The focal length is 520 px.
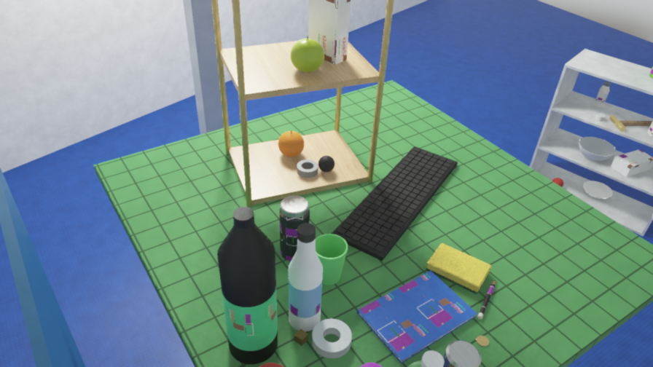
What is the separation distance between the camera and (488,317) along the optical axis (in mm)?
1002

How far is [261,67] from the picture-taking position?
116.0 centimetres

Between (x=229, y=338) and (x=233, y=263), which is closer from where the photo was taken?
(x=233, y=263)

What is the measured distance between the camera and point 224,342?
935mm

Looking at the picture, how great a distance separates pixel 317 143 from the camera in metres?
1.434

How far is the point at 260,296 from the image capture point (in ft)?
2.627

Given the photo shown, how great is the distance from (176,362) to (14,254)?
1118 millimetres

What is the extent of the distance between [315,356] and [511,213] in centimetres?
62.0

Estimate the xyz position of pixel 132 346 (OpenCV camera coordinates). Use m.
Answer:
(-0.737, 0.621, 1.964)

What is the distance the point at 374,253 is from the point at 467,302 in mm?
213

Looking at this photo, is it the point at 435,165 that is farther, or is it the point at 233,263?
the point at 435,165

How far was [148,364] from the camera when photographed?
6.262 ft

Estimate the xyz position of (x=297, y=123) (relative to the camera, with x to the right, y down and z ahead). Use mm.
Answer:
(-86, -179, 1543)

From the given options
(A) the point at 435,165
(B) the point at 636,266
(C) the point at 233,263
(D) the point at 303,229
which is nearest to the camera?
(C) the point at 233,263

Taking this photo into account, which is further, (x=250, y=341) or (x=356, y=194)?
(x=356, y=194)

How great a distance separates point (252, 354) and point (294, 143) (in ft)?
1.977

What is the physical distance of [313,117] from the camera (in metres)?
1.574

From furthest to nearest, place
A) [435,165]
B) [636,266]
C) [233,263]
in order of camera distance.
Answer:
[435,165] → [636,266] → [233,263]

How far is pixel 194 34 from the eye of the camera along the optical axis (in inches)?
87.36

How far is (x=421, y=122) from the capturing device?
1576 mm

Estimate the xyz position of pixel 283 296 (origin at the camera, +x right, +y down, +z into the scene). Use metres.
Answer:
(-0.086, 0.224, 1.023)

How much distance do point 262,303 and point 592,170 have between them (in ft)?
7.573

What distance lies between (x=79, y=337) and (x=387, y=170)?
1.414 meters
